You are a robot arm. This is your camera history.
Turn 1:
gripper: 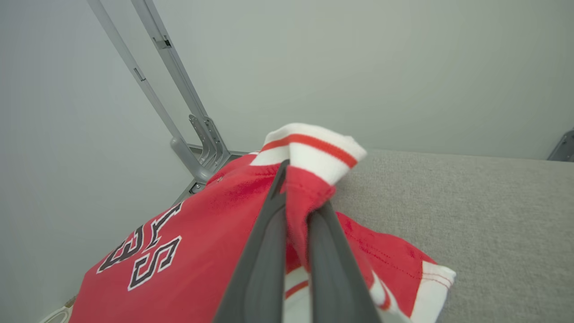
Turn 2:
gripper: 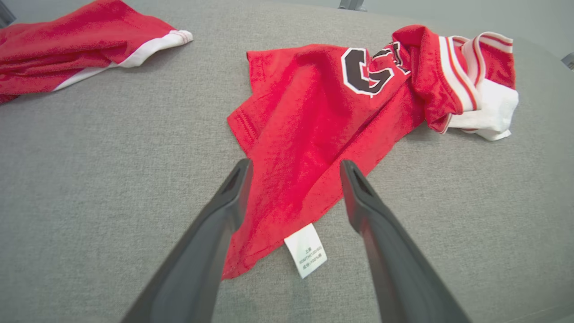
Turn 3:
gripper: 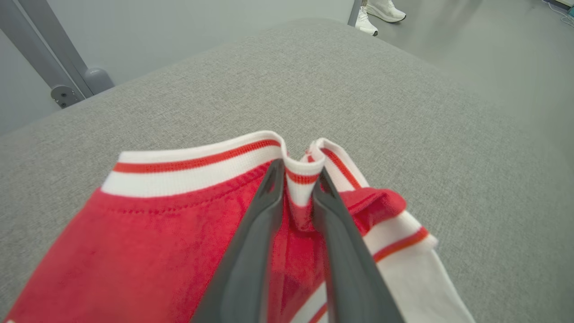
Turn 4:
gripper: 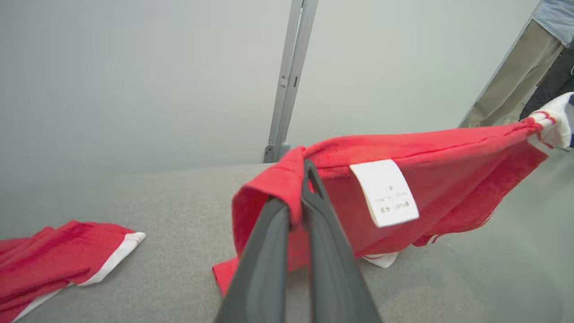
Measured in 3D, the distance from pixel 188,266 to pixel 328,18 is seventy-one centimetres.
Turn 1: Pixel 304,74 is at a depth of fifty-four centimetres.
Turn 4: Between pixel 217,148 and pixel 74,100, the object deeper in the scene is pixel 217,148.
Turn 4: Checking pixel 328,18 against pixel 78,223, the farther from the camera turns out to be pixel 328,18.
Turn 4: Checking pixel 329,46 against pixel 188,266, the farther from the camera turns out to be pixel 329,46.
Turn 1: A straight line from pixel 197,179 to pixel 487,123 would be eighty-four centimetres long.
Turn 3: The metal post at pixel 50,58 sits thirty-six centimetres from the camera.
